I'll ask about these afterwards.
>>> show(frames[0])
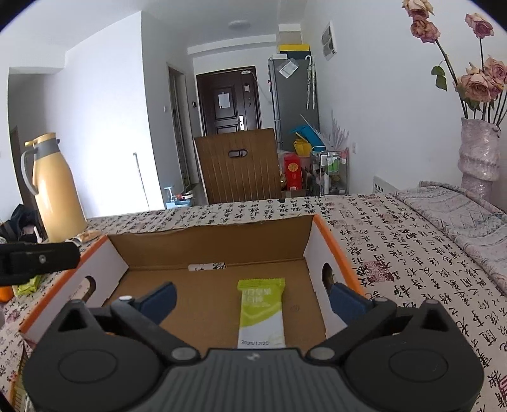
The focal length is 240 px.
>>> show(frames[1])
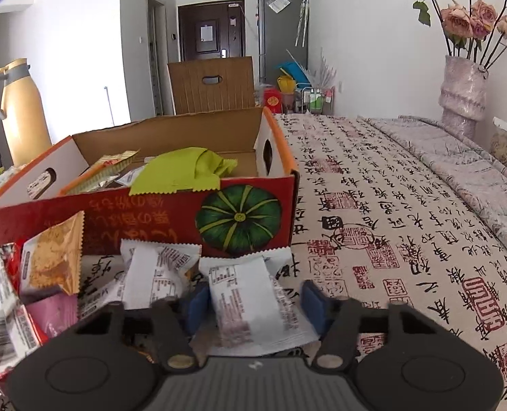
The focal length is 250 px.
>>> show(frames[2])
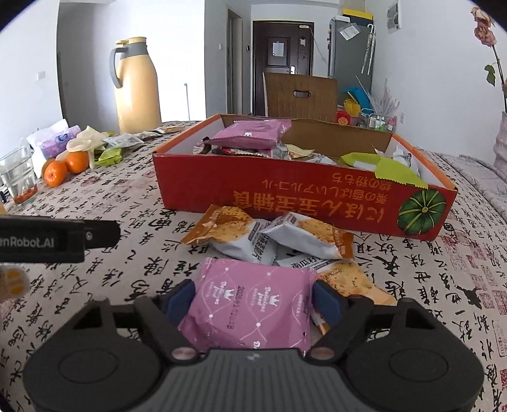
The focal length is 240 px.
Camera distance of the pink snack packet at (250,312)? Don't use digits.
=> Twelve centimetres.
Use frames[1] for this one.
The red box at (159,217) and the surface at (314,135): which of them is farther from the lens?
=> The surface at (314,135).
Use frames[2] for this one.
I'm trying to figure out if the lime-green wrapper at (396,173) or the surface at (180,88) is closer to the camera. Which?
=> The lime-green wrapper at (396,173).
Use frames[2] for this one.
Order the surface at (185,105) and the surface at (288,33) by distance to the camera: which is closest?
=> The surface at (185,105).
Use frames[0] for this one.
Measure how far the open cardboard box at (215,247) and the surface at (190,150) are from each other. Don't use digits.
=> Three hundred seventy-eight centimetres.
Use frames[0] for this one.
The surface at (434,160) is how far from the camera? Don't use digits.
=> Seventy-one centimetres.
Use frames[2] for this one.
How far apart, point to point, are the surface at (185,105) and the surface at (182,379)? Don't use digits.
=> Three hundred four centimetres.
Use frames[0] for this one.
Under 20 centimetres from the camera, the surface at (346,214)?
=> No.
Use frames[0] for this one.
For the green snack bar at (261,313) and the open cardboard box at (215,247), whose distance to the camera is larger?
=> The open cardboard box.
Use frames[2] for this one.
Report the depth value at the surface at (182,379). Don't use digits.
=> Four centimetres.
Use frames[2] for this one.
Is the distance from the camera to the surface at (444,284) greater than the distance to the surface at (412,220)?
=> No.
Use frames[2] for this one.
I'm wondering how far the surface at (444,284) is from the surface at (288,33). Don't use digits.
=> Four hundred ninety-three centimetres.
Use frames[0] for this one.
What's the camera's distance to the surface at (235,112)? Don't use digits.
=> Four hundred twenty-three centimetres.
